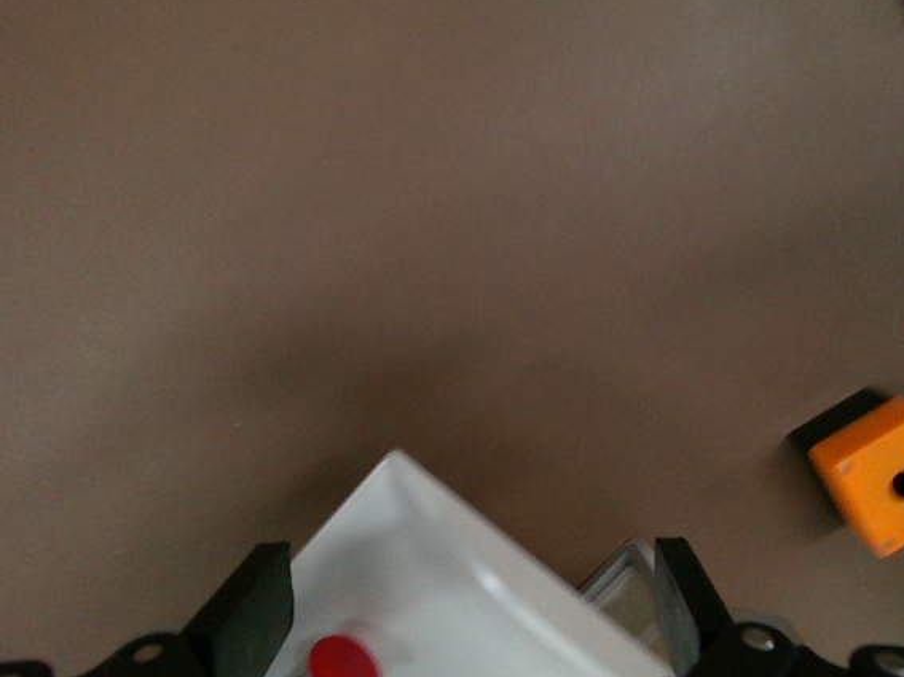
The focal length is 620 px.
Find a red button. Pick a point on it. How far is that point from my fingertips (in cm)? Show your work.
Where the fingertips would meet: pixel (473, 548), depth ≈ 16.4 cm
Red button: pixel (341, 665), depth ≈ 29.2 cm
Ahead = object depth - fingertip depth = 29.2 - 16.4 = 12.8 cm
Right of the fingertips ≈ -7.1 cm
Down from the fingertips ≈ 10.3 cm
Total distance = √(ahead² + right² + down²) = √(12.8² + (-7.1)² + 10.3²) = 17.9 cm
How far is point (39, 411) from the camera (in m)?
0.43
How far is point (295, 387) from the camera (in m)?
0.44
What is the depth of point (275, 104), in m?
0.41
